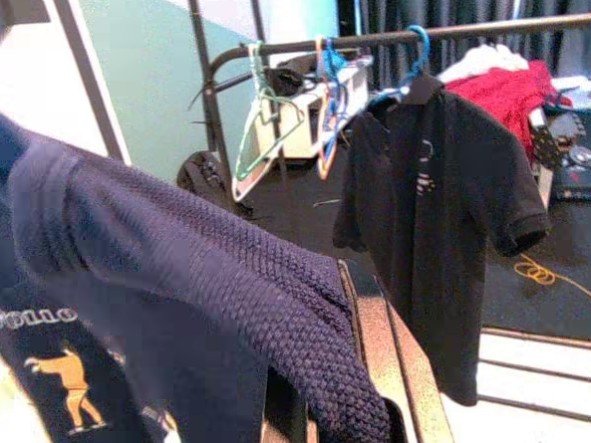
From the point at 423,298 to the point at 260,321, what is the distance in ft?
2.422

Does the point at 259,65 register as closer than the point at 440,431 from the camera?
No

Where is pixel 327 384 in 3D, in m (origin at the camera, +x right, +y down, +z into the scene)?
(0.005, 0.026, 0.065)

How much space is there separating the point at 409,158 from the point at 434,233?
13.7cm

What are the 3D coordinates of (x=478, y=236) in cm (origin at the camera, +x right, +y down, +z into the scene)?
(31.4, 2.6, 69.9)

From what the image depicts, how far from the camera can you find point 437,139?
66.2 centimetres

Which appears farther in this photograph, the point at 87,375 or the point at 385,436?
the point at 87,375

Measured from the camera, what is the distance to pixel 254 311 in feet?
0.266

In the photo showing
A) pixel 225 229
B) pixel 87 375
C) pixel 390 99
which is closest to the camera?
pixel 225 229

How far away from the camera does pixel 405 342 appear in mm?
73

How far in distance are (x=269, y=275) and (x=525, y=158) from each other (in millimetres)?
634

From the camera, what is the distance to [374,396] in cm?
6.5

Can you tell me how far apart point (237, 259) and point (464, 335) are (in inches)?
30.56

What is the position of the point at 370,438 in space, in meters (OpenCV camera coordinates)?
(0.012, 0.034, 0.063)

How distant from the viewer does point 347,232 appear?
89.1 cm

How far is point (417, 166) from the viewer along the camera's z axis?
0.698 m

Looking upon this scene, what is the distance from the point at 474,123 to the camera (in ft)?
2.054

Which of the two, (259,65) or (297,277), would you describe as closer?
(297,277)

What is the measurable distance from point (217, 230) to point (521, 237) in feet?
2.045

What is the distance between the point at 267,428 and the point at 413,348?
28mm

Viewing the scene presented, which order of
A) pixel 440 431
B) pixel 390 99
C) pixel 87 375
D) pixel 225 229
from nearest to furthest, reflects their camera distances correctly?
pixel 440 431 → pixel 225 229 → pixel 87 375 → pixel 390 99

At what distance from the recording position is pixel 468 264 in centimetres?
71.5

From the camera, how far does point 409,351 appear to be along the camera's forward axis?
72mm
